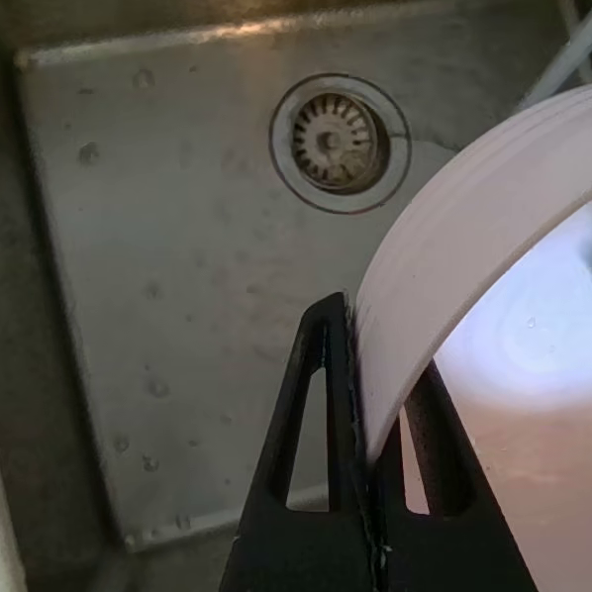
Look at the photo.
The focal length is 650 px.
Give your best guess for how wide the drain strainer at (340, 129) is. In millimetres, please. Roughly is fine.
Answer: 114 mm
What is the distance between the camera and the drain strainer at (340, 129) in millimetres? Roughly is fine.
Answer: 523 mm
